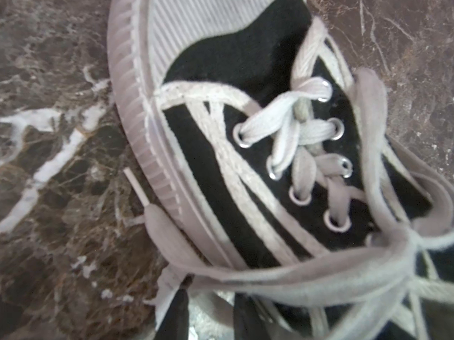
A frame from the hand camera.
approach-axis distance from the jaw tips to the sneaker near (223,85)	28 mm
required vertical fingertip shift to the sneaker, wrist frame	up by 71 mm
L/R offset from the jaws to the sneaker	right by 6 mm
